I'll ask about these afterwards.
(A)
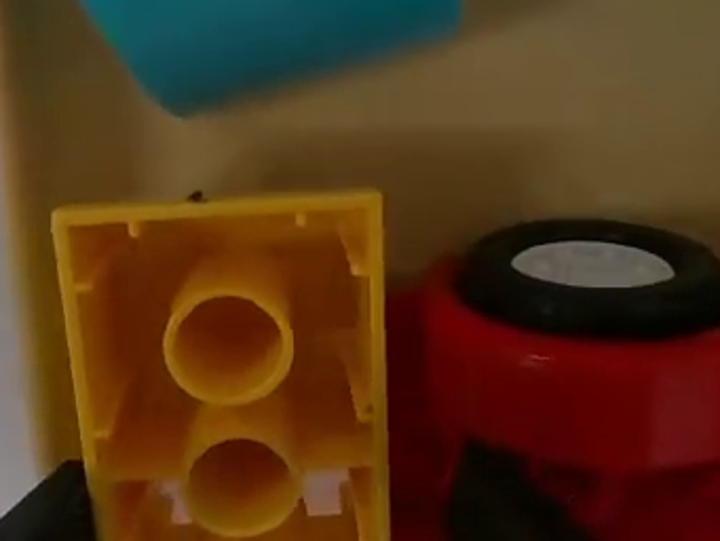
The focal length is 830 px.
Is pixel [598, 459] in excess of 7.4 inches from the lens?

Nope.

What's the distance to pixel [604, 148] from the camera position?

Roughly 4 inches.

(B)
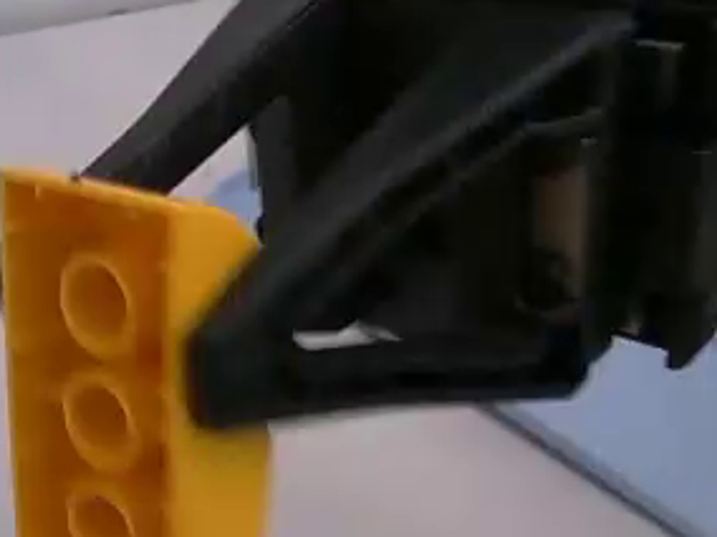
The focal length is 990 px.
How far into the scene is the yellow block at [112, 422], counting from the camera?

Roughly 5 inches.

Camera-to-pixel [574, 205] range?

Roughly 6 inches.

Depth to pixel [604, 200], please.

Roughly 6 inches.

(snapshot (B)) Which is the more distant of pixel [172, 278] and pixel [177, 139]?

Pixel [177, 139].

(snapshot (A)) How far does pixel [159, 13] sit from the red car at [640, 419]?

Roughly 2 inches.

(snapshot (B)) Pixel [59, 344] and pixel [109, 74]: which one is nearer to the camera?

Pixel [59, 344].

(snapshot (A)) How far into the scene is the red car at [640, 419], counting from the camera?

Roughly 3 inches.

